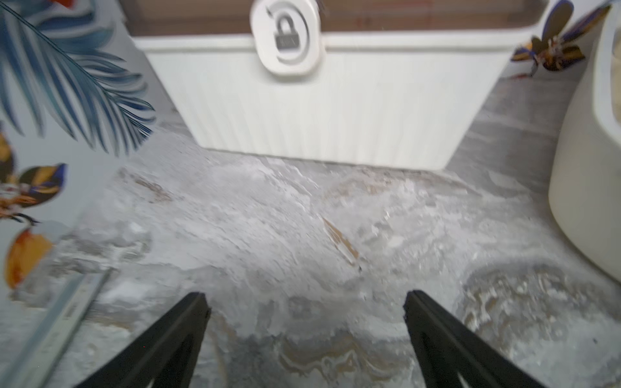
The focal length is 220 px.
How far must the end effector move forward until its tips are level with the shallow off-white plastic storage box at (386, 104)? Roughly is fine. -> About 13 cm
If I want the fingers aimed exactly at the shallow off-white plastic storage box at (386, 104), how do I shift them without going forward? Roughly is fine. -> Right by 7 cm, up by 6 cm
